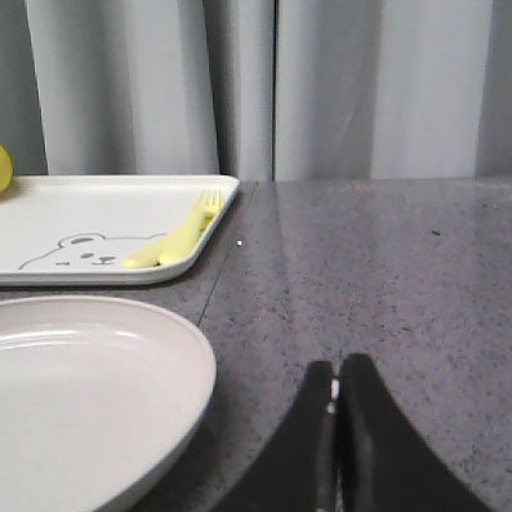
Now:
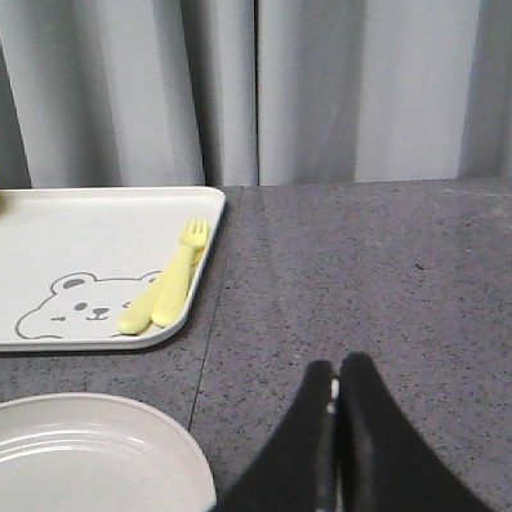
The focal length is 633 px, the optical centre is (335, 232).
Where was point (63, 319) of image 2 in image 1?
[68, 264]
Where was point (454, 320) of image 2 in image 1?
[473, 270]
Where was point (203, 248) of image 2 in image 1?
[213, 216]
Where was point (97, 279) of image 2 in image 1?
[105, 237]
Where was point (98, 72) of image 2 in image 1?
[121, 66]
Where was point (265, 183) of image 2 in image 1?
[279, 177]
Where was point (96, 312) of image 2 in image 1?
[102, 259]
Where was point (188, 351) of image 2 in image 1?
[195, 289]
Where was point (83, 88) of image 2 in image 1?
[105, 82]
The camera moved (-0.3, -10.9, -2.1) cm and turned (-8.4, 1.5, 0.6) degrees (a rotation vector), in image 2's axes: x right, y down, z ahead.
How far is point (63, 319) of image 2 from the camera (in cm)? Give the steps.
Match in image 1: (68, 264)
Lens distortion: small
Corrected for the turn = (68, 264) rotated by (8.4, -1.5, -0.6) degrees = (47, 174)
Disparity in y = 174 - 319 = -145 px
Pixels from centre = 174 - 232 = -58 px
Depth = (focal length × move down - pixels from centre × move ahead) / disparity = (633 × (-10.9) - (-58) × (-2.1)) / (-145) = (-6899.7 - 121.8) / (-145) = -7021.5 / (-145) = 48.4 cm
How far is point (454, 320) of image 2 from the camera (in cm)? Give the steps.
Match in image 1: (473, 270)
Lens distortion: small
Corrected for the turn = (473, 270) rotated by (8.4, -1.5, -0.6) degrees = (456, 176)
Disparity in y = 176 - 320 = -144 px
Pixels from centre = 176 - 232 = -56 px
Depth = (focal length × move down - pixels from centre × move ahead) / disparity = (633 × (-10.9) - (-56) × (-2.1)) / (-144) = (-6899.7 - 117.6) / (-144) = -7017.3 / (-144) = 48.7 cm
